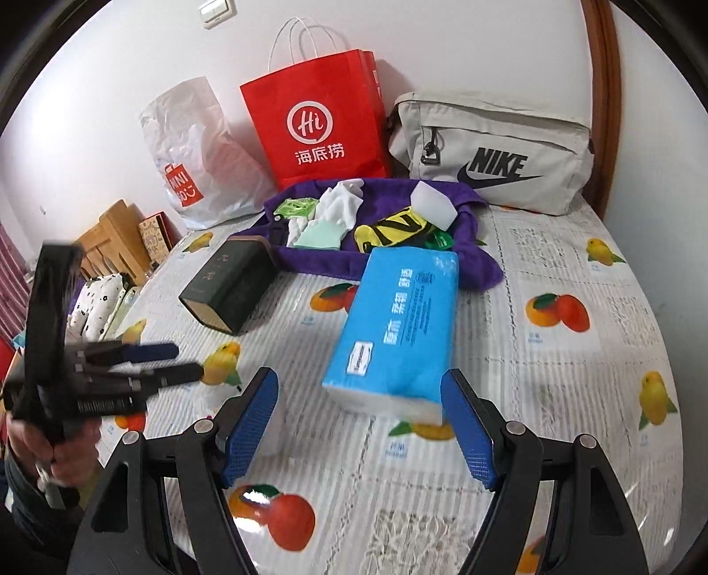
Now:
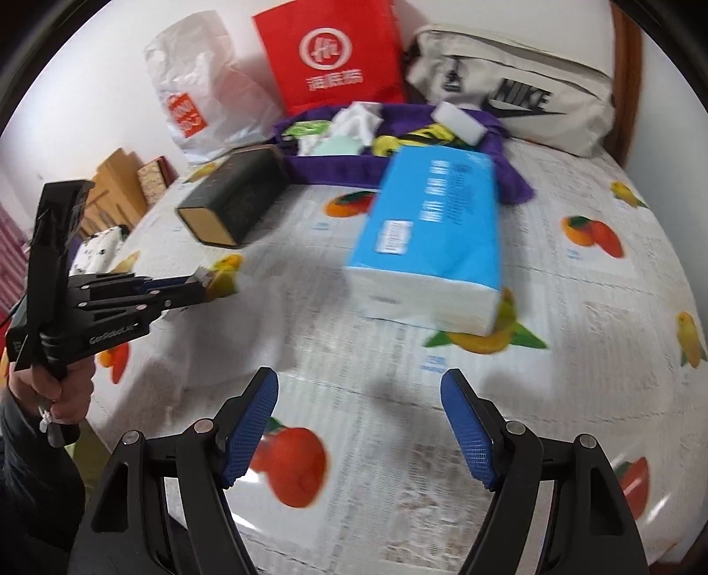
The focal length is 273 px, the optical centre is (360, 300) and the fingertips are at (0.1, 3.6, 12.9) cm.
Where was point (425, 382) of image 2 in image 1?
[387, 464]
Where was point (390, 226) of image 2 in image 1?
[359, 348]
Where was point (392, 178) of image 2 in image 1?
[364, 291]
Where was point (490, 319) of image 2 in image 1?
[440, 418]
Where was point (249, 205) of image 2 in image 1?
[244, 298]
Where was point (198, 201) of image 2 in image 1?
[198, 295]
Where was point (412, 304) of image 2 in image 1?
[377, 407]
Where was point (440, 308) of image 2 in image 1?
[399, 410]
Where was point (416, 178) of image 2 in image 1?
[384, 293]
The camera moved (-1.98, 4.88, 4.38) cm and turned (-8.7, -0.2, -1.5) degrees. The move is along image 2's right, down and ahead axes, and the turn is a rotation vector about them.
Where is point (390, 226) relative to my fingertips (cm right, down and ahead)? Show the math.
Same point in image 1: (359, 348)
Lens distortion: small
Corrected for the turn = (359, 348) rotated by (8.7, 0.2, 1.5) degrees = (359, 306)
Parallax in y = 306 − 226 = 80 px
Pixels from centre = 306 − 300 = 6 px
Depth = (focal length × move down − pixels from centre × move ahead) / parallax = (273 × 4.88 − 6 × 4.38) / 80 = (1332.24 − 26.28) / 80 = 1305.96 / 80 = 16.3 cm
Right of the camera ≈ 1.9 cm
Down from the camera ≈ -4.6 cm
Offset = (right, down, depth) − fingertips = (1.9, -4.6, 16.3) − (0.1, 3.6, 12.9) = (1.8, -8.2, 3.4) cm
Between the fingers? no
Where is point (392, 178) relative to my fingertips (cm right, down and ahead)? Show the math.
Same point in image 1: (364, 291)
Lens distortion: too large to triangulate
Depth ≈ 19.3 cm
Right of the camera ≈ 2.5 cm
Down from the camera ≈ -9.4 cm
Offset = (right, down, depth) − fingertips = (2.5, -9.4, 19.3) − (0.1, 3.6, 12.9) = (2.4, -13.0, 6.4) cm
Between the fingers? no
